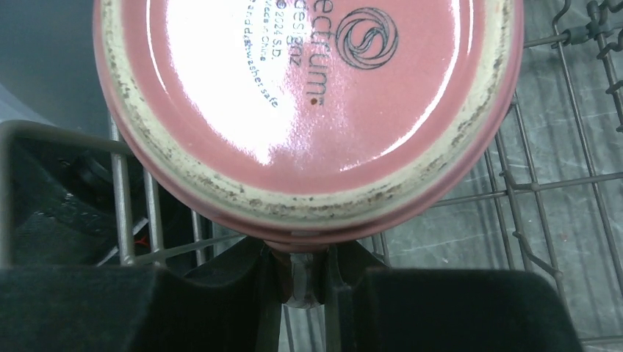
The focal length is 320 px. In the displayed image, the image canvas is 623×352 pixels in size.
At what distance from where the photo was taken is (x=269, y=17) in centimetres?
6.2

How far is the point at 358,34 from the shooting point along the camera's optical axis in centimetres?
6.0

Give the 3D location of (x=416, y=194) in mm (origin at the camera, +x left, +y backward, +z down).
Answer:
(-19, -60, 4)

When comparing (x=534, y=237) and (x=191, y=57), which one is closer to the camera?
(x=191, y=57)

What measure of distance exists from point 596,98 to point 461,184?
5.19 inches

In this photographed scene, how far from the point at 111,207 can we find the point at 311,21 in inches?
6.60

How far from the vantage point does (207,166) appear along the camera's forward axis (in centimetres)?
6.0

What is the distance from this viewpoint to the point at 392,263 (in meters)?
0.271

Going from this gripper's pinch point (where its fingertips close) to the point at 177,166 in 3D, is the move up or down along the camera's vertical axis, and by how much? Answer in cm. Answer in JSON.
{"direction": "up", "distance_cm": 2.0}

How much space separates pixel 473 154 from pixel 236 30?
5.2 cm

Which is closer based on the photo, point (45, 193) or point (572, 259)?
point (45, 193)

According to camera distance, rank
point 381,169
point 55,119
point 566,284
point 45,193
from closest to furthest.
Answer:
point 381,169
point 45,193
point 566,284
point 55,119

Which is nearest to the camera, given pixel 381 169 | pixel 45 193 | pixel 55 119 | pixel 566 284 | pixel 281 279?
pixel 381 169

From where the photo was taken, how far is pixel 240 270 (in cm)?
7.6

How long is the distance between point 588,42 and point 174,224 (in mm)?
391

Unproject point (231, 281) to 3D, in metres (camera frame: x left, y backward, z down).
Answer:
(0.017, -0.064, 0.022)

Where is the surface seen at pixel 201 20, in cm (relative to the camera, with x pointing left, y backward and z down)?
(2.3, -6.3, -3.1)

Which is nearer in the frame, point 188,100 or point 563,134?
point 188,100

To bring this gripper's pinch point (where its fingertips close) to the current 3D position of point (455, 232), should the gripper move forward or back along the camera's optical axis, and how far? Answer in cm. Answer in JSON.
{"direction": "forward", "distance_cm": 11.9}

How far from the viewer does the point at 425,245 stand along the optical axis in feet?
0.885

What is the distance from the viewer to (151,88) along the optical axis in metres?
0.062

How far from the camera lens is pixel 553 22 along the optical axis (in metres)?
0.271

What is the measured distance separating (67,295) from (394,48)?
60 millimetres

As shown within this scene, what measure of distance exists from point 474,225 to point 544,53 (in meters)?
0.161

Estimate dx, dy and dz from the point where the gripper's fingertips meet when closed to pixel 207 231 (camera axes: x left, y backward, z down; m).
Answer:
(0.094, -0.139, 0.033)

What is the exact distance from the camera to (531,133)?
0.267 metres

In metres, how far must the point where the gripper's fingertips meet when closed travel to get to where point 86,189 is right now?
0.121
